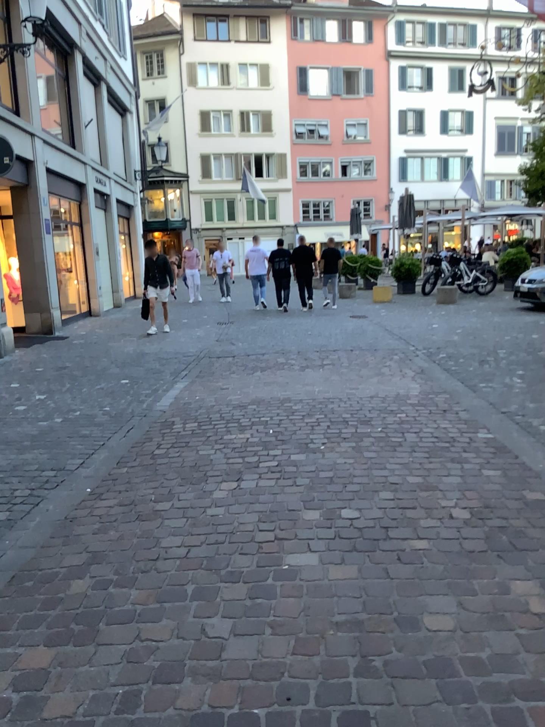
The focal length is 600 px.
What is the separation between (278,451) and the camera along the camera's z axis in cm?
404

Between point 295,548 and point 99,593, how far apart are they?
2.73ft

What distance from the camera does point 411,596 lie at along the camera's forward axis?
220 centimetres

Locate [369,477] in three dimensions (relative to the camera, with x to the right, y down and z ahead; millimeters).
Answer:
(562, 699, 3461)

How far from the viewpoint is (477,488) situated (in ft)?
10.6

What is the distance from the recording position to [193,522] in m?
2.99

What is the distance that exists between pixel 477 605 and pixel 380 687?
0.57m

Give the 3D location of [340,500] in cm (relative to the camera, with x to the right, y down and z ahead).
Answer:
(36, 75, 315)

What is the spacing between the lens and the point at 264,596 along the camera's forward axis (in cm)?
226

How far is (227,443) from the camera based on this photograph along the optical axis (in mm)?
4309

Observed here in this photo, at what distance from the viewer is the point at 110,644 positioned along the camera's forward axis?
80.1 inches

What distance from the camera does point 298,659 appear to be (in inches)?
74.8

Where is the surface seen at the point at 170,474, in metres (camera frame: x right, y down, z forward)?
(-0.63, 0.74, 3.74)

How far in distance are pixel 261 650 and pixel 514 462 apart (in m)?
2.26

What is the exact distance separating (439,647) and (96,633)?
1165 mm

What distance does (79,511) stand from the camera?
3.26m
